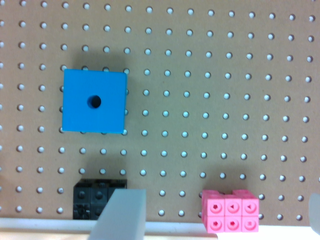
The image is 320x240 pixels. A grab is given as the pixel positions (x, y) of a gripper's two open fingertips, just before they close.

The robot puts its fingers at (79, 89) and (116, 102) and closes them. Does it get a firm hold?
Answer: No

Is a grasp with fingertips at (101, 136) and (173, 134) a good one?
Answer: No

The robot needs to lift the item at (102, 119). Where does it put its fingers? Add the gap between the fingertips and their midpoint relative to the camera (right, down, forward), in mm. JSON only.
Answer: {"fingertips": [[60, 99], [135, 103]], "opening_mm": 90, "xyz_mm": [-76, -21, 372]}

